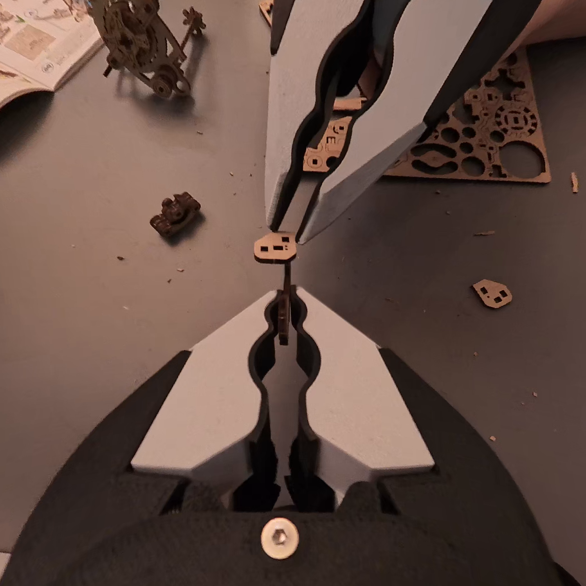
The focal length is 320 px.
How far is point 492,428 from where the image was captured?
17.1cm

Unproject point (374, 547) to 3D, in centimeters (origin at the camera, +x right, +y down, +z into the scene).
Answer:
(1.3, 4.0, 4.6)

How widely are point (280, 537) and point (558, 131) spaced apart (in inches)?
12.39

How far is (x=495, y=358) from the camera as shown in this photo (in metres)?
0.185

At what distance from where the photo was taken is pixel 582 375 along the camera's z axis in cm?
18.2

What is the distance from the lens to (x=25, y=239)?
0.663ft

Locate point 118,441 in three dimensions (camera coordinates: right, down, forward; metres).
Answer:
(-0.038, 0.033, 0.067)

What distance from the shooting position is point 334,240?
0.208 metres

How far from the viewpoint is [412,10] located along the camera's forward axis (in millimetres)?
119

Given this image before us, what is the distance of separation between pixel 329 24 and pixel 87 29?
241 mm

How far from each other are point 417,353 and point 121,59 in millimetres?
271

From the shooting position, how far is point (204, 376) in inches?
3.31

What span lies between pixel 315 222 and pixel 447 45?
0.074 meters

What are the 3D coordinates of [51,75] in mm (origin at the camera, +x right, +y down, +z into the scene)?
(-176, -157, 243)

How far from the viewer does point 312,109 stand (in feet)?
0.425

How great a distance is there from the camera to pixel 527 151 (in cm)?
23.6

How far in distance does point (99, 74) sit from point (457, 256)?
11.39 inches

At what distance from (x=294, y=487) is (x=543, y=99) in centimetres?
32.3
